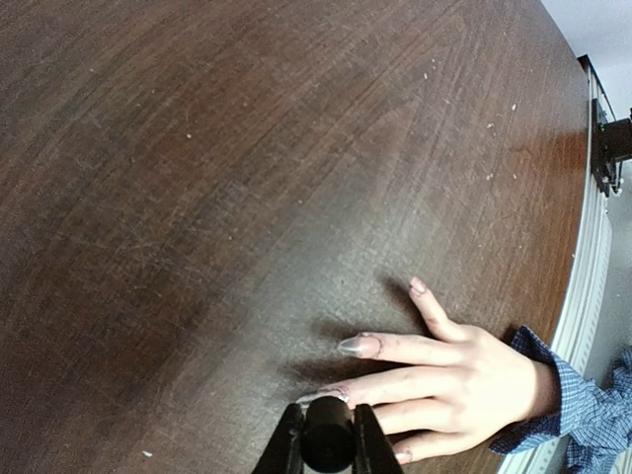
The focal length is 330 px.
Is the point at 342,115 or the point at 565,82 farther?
the point at 565,82

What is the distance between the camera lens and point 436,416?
16.0 cm

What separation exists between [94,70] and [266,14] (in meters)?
0.099

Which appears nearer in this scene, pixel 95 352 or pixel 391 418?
pixel 95 352

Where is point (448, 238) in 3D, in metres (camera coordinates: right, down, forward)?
(0.081, -0.006, 0.208)

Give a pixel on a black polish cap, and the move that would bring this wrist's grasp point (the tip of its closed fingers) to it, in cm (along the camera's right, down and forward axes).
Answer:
[328, 439], offset (0.0, -0.5, -2.0)

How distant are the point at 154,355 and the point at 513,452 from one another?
25.7 centimetres

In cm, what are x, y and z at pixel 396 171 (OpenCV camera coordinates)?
(4.3, -4.5, 19.1)

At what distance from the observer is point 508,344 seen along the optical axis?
239 millimetres

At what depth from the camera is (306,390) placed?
6.20 inches

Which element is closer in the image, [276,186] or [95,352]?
[95,352]

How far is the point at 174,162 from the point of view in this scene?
0.441ft

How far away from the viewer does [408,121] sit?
199 millimetres

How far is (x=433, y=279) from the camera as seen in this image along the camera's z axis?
0.655ft

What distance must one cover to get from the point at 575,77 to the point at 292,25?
1.694ft

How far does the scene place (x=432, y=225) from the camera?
7.93 inches

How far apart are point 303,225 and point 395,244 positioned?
57mm

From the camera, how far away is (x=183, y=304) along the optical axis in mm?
133
